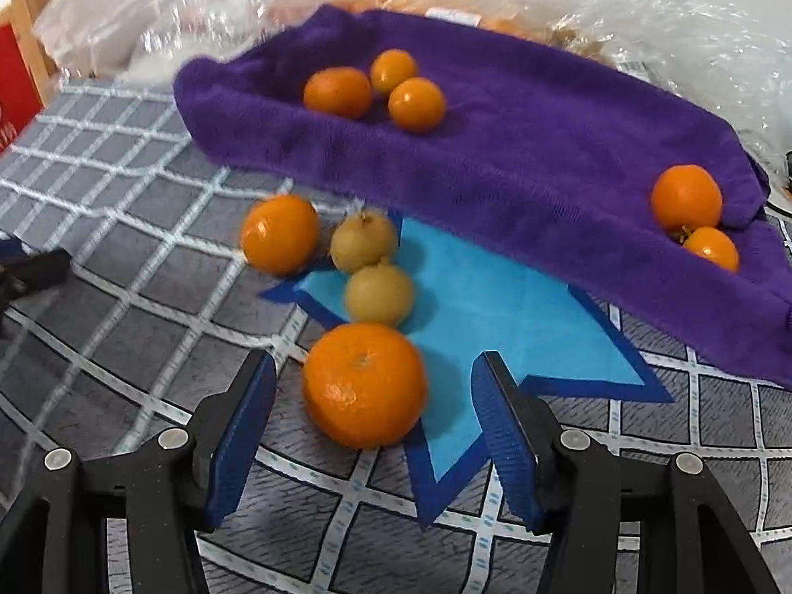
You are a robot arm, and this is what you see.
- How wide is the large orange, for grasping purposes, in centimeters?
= 3.7
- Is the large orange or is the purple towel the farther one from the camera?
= purple towel
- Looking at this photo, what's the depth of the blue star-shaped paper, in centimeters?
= 16.1
